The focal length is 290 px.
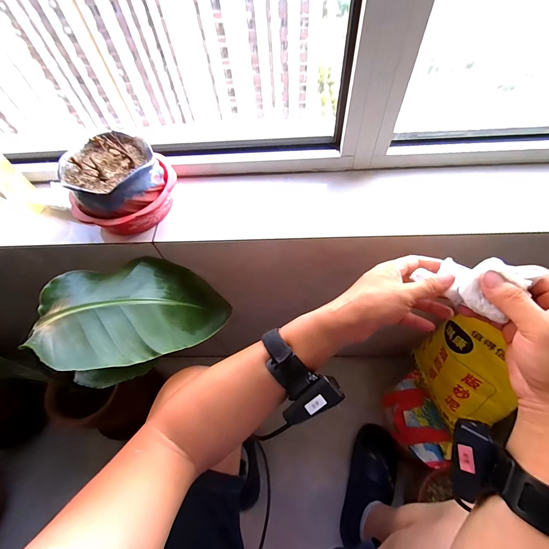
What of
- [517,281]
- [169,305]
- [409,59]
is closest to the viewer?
[517,281]

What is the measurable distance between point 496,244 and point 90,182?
65.9 cm

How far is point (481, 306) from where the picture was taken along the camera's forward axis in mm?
285

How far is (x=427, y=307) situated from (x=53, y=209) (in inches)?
24.17

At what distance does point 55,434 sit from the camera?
0.81 meters

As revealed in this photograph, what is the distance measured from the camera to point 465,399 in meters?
0.61

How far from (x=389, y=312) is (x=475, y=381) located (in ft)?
1.40

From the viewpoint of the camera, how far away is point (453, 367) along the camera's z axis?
0.62 meters

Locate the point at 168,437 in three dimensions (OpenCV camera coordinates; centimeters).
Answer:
(-11.3, 17.4, 30.8)

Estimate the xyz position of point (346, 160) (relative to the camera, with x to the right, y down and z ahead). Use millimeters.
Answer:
(119, -188, 476)

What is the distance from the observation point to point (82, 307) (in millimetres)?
390

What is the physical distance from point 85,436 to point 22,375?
1.435ft

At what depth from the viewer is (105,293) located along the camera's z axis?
1.336ft

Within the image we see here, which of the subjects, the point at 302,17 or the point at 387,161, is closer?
the point at 387,161

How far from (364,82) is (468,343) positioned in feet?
1.69

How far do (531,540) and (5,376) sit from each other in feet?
2.49

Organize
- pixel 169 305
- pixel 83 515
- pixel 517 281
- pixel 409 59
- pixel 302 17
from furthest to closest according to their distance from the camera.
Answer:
1. pixel 302 17
2. pixel 169 305
3. pixel 409 59
4. pixel 517 281
5. pixel 83 515

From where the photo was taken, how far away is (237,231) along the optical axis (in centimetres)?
49.7

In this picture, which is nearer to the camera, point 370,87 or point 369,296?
point 369,296

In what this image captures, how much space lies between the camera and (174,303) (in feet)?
1.50

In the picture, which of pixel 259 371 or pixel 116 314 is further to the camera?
pixel 116 314

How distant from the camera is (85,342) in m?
0.36

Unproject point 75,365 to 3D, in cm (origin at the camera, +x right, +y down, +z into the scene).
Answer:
(-23.5, 10.7, 33.9)
